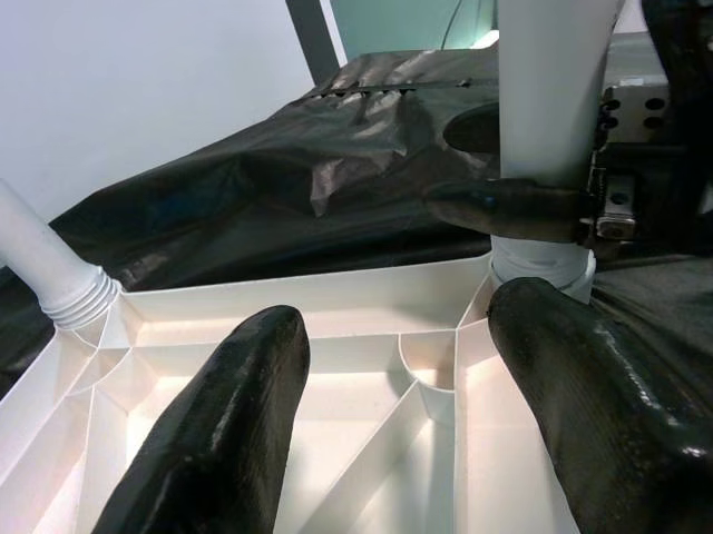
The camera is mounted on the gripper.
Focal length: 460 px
1. what is distance of point (x=391, y=156) to the camera
Use mm. Reply in plain English.
In this image, the depth of point (x=391, y=156) is roughly 375 millimetres.
2. Next, the distance between point (x=192, y=42) and point (x=33, y=178). Use mm. Reply in plain English.
From point (x=192, y=42) to point (x=33, y=178) it is 237 millimetres.
3. Point (x=361, y=140) — depth (mm)? Reply in plain English.
Point (x=361, y=140) lies at roughly 412 millimetres from the camera.
4. Estimate the distance from the camera to point (x=33, y=178). Use mm. Reply in plain English.
From the viewpoint of this photo, point (x=33, y=178) is 433 millimetres away.
5. Say the depth of point (x=569, y=367). Use mm. Reply in plain English.
The distance between the lens and point (x=569, y=367) is 70 millimetres.
6. Please tell me whether point (x=367, y=137) or point (x=152, y=80) is farther from the camera. Reply in plain English.
Between point (x=367, y=137) and point (x=152, y=80), the more distant from the lens is point (x=152, y=80).
